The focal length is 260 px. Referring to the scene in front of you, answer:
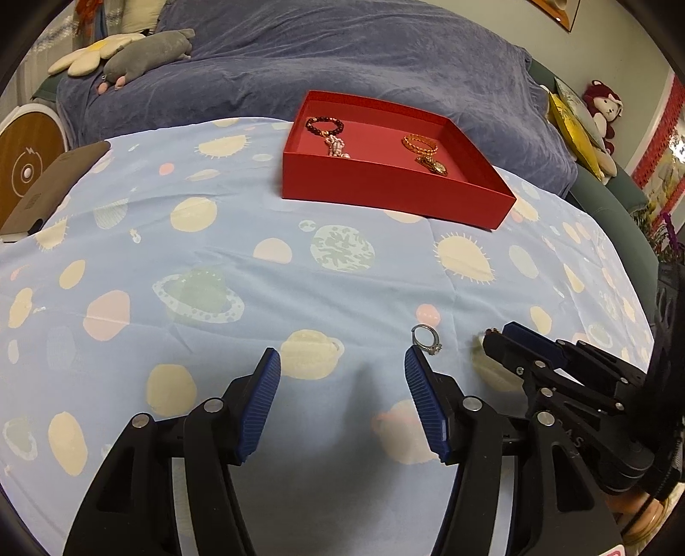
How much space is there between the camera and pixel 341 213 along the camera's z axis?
0.769 feet

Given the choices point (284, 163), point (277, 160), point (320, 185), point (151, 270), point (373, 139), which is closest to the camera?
point (151, 270)

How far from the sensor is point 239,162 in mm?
256

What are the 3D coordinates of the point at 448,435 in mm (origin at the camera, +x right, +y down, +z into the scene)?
(32, 45, 68)

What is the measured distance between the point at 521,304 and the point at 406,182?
161 mm

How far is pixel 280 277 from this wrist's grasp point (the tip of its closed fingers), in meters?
0.08

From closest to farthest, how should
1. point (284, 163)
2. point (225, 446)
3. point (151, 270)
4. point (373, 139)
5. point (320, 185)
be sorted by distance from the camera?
1. point (225, 446)
2. point (151, 270)
3. point (284, 163)
4. point (320, 185)
5. point (373, 139)

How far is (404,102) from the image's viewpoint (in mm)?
651

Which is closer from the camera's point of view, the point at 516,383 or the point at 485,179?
the point at 516,383

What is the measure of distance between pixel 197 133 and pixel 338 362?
35.5 centimetres

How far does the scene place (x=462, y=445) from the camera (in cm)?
6.4

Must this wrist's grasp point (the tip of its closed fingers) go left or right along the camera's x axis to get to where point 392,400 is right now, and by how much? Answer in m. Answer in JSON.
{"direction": "right", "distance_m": 0.030}

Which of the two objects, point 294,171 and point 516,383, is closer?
point 516,383

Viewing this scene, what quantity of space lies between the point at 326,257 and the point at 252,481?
162 millimetres

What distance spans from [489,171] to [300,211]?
0.777 ft

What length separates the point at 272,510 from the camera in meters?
0.10

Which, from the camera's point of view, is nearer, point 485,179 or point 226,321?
point 226,321

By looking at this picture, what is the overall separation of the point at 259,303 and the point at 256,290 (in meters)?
0.01

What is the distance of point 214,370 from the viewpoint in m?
0.14

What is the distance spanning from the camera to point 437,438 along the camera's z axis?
7.1 cm

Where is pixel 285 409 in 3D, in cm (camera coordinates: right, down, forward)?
(-3.3, 6.8, 13.5)

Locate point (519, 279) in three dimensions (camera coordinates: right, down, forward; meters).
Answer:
(0.186, -0.008, 0.237)

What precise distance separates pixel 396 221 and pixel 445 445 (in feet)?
0.69

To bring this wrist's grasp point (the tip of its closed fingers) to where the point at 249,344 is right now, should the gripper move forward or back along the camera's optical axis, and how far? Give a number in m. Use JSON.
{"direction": "forward", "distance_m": 0.021}

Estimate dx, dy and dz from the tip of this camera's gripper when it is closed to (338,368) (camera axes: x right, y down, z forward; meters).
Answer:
(-0.003, 0.014, 0.024)

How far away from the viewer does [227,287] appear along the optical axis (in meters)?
0.17

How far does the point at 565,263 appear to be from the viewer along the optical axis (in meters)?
0.28
